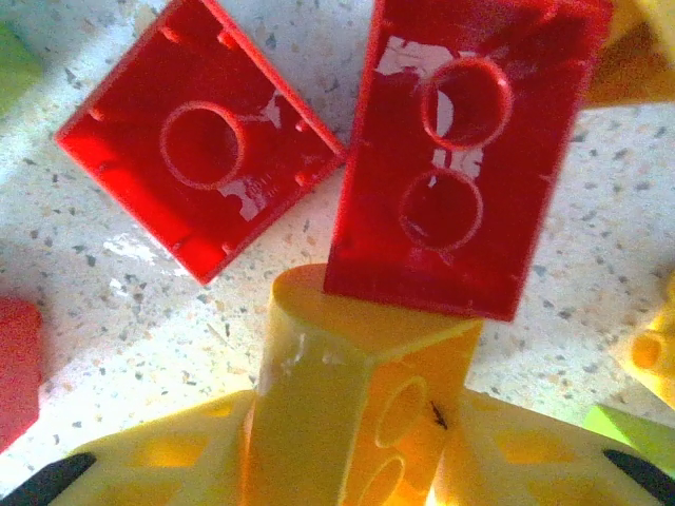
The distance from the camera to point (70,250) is 9 centimeters.
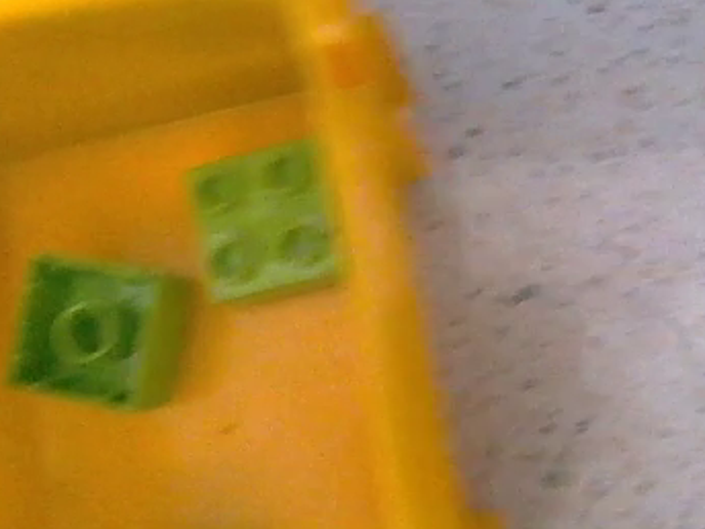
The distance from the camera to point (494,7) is 20 centimeters.
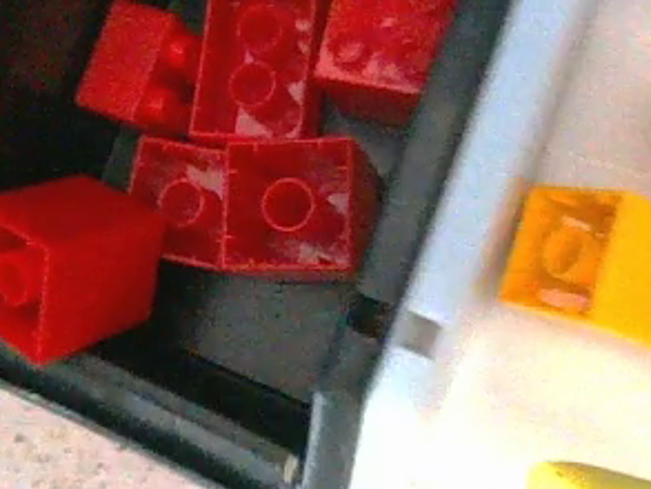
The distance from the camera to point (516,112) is 16 centimeters.
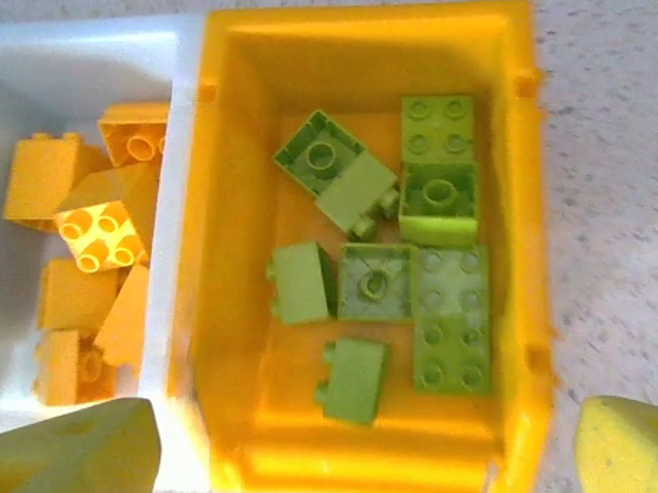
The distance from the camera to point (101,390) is 26 centimeters.
